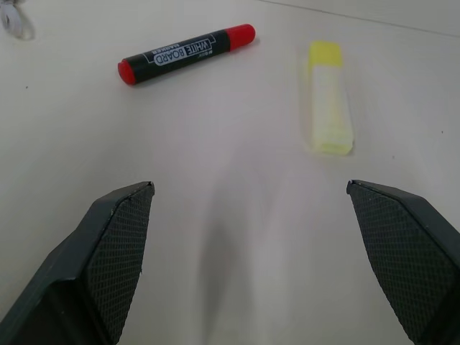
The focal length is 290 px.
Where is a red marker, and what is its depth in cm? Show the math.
Location: (185, 52)
Edge pixels: (183, 41), (191, 64)
Apparent size = sqrt((191 - 183)^2 + (64 - 41)^2) = 24 px
Real size: about 1.8 cm
Depth = focal length * real size / apparent size = 290 * 1.8 / 24 = 21.8 cm
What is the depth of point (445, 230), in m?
0.06
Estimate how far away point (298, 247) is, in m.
0.14
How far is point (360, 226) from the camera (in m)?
0.10
